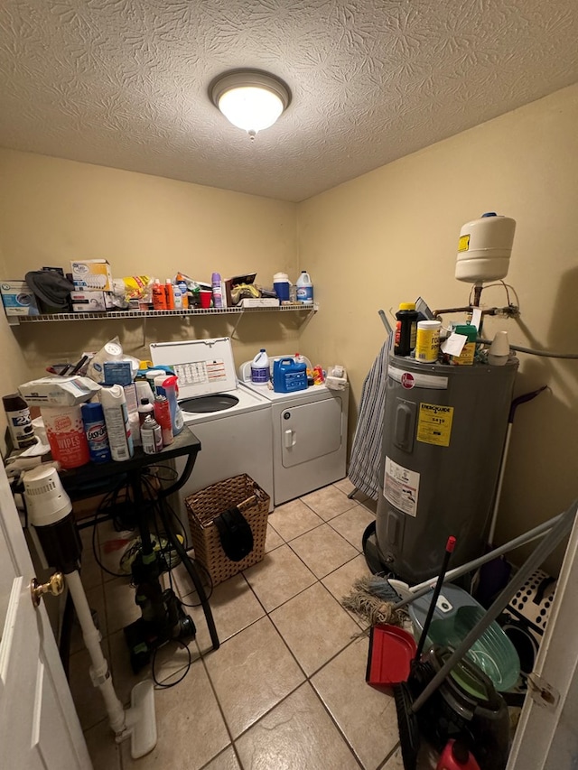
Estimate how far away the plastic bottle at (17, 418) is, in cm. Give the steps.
Endpoints: (13, 393), (25, 449)
Actual span ≈ 18.2 cm
Span in the image = √((25 − 13)² + (449 − 393)²) = 57 px
Focal length ≈ 310 px
Distance = focal length × actual span / span in the image = 310 × 18.2 / 57 = 99.0 cm
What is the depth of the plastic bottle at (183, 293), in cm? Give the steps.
Endpoints: (178, 273), (187, 309)
Actual span ≈ 24.5 cm
Span in the image = √((187 − 178)² + (309 − 273)²) = 37 px
Distance = focal length × actual span / span in the image = 310 × 24.5 / 37 = 205.3 cm
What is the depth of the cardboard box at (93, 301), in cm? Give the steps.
Endpoints: (71, 301), (112, 301)
Actual span ≈ 21.9 cm
Span in the image = 112 − 71 = 41 px
Distance = focal length × actual span / span in the image = 310 × 21.9 / 41 = 165.6 cm
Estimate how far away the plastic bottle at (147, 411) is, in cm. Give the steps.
Endpoints: (144, 398), (147, 423)
Actual span ≈ 8.8 cm
Span in the image = √((147 − 144)² + (423 − 398)²) = 25 px
Distance = focal length × actual span / span in the image = 310 × 8.8 / 25 = 109.1 cm
